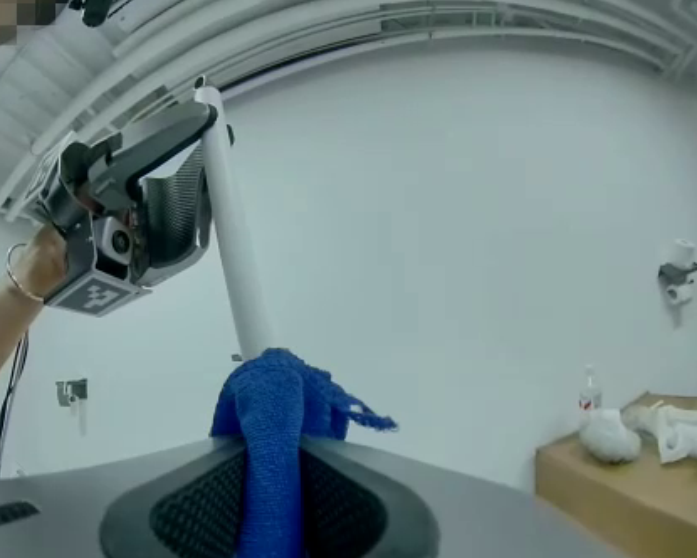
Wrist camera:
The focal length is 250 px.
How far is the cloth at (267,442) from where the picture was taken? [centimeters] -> 8.0 cm
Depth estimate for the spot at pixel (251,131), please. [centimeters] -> 116.8 cm
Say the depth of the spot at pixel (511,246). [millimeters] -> 869 mm
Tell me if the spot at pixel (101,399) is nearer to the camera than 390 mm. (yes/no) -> No
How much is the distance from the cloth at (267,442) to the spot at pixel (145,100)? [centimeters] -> 186.2 cm
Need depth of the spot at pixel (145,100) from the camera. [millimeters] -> 1039 mm
